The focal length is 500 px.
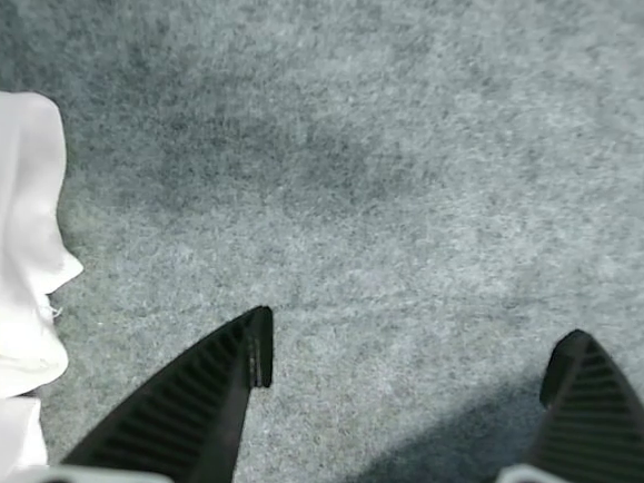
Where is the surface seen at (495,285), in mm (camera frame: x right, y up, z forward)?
(60, -15, 175)

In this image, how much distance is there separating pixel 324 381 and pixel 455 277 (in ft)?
0.19

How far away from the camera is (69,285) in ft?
0.53

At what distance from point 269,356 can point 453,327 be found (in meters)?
0.08

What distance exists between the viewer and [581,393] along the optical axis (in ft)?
0.30

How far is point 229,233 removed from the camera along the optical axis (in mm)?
162

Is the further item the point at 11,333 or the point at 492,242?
the point at 492,242

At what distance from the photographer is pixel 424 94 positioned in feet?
0.51

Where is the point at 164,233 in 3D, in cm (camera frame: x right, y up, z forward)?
(-5.0, 0.3, 16.0)

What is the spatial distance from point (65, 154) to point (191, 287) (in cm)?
5.5

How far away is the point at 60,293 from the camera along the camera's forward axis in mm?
162

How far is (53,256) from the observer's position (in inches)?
5.55

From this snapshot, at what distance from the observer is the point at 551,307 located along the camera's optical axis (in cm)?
17.9

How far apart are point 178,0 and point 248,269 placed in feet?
0.27

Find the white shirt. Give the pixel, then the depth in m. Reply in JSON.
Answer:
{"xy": [13, 217], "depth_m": 0.128}

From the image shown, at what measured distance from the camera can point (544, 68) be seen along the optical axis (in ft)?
0.51

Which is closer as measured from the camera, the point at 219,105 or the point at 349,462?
the point at 219,105
